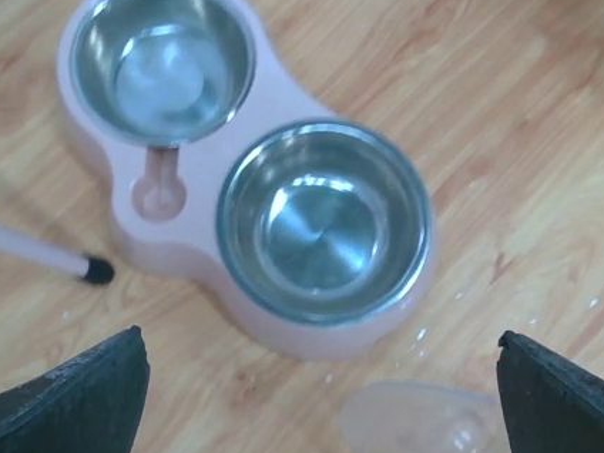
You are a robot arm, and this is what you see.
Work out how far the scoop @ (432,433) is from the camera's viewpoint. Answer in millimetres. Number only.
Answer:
401
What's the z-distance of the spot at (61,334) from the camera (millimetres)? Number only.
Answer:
419
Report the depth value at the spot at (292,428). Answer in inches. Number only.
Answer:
15.8
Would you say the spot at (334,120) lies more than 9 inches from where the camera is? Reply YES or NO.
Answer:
YES
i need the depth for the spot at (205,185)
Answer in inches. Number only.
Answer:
15.5
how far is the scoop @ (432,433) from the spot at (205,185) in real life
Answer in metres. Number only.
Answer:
0.221
